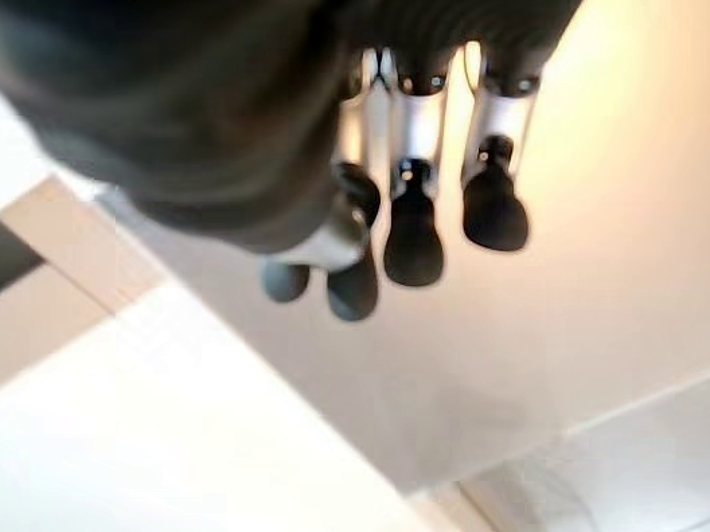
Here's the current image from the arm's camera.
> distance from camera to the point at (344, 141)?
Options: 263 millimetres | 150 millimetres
150 millimetres
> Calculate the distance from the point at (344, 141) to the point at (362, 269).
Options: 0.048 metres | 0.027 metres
0.048 metres
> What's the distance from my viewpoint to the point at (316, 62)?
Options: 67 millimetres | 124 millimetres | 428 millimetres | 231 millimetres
67 millimetres
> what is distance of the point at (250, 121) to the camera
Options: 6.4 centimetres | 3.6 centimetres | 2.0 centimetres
6.4 centimetres
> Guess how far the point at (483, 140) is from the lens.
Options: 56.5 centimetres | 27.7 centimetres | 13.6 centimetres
13.6 centimetres
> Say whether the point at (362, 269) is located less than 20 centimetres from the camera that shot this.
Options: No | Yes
Yes
